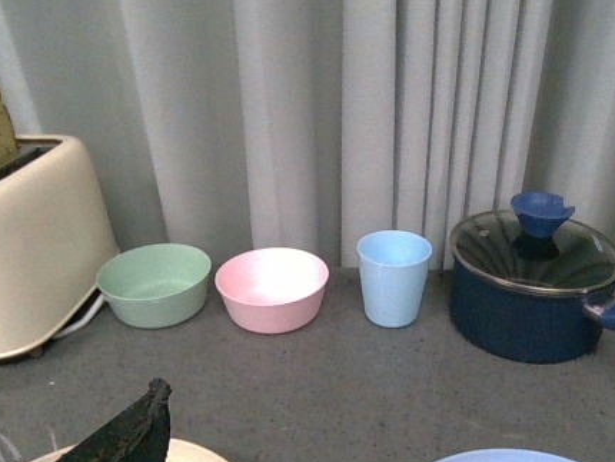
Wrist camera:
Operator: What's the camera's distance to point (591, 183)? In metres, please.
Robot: 0.596 m
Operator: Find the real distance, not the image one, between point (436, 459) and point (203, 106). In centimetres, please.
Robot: 43.8 cm
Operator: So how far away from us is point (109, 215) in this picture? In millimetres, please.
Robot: 721 mm
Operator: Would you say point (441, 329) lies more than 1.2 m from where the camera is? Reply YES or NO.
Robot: NO
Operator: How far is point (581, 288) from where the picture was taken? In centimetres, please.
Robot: 47.4 cm
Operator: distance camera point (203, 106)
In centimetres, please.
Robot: 64.5 cm
